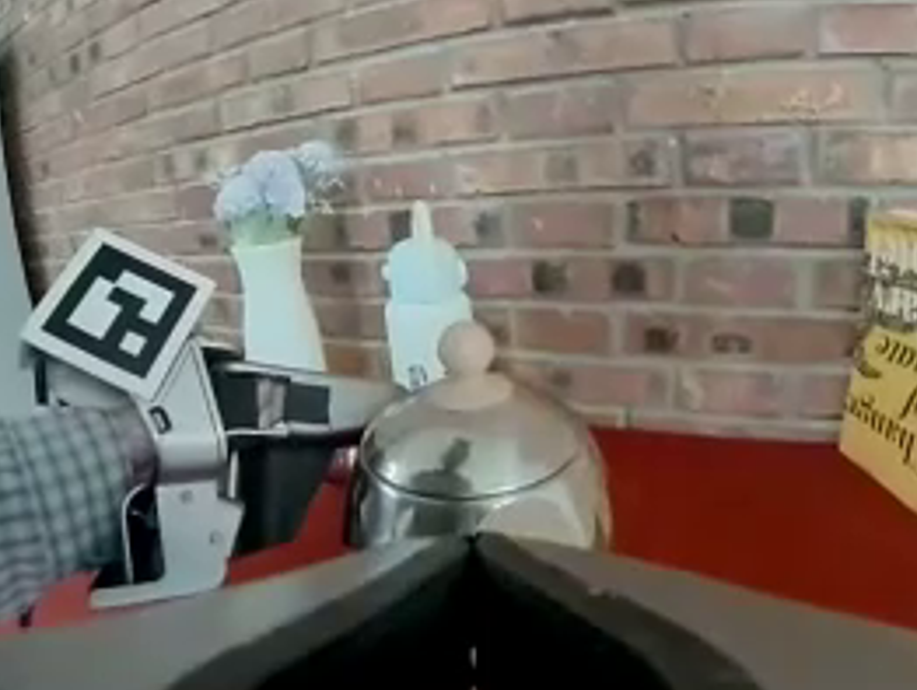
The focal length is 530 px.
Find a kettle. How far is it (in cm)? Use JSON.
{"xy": [470, 457], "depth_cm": 19.6}
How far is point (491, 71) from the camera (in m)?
0.52
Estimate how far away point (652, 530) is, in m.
0.41
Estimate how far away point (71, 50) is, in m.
0.80
